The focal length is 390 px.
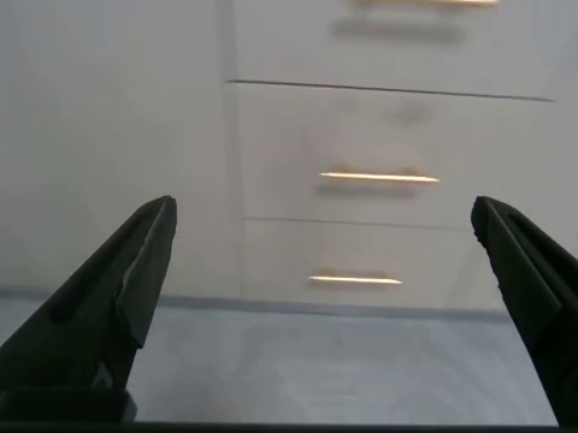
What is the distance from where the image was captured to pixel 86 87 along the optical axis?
46.8 centimetres

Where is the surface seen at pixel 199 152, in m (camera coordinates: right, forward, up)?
(-0.120, 0.532, 0.087)

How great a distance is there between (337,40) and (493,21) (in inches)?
6.74

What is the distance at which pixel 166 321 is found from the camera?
2.486ft

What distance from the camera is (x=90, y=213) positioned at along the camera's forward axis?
0.60 metres

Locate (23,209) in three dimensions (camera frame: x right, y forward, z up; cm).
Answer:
(-39.8, 59.5, 1.0)

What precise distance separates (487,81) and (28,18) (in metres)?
0.52

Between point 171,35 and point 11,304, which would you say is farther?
point 11,304

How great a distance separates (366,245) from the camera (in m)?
0.66

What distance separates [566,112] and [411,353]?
0.48 metres

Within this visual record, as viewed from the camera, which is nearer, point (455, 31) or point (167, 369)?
point (455, 31)

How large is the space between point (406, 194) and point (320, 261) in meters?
0.19

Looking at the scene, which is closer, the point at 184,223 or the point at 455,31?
the point at 455,31

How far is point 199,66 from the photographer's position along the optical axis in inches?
17.88

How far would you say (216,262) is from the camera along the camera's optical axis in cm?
68.4

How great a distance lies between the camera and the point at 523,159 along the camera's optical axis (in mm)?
546

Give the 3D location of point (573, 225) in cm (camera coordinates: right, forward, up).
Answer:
(47.1, 63.3, -1.5)

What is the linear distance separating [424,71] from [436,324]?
513 mm

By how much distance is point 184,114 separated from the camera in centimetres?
49.5

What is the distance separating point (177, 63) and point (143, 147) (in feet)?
0.42

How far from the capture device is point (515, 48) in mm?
443
